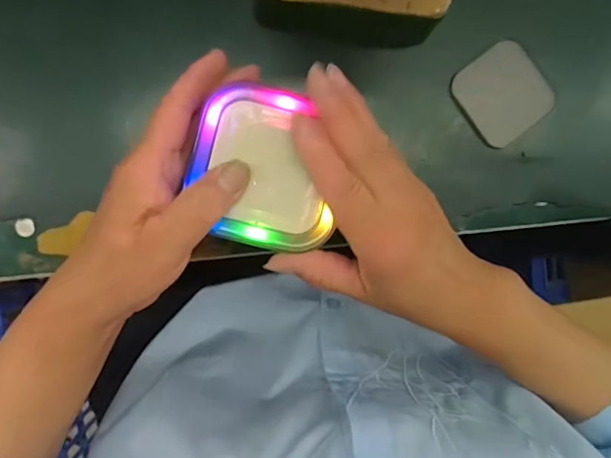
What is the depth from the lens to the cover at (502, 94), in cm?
34.3
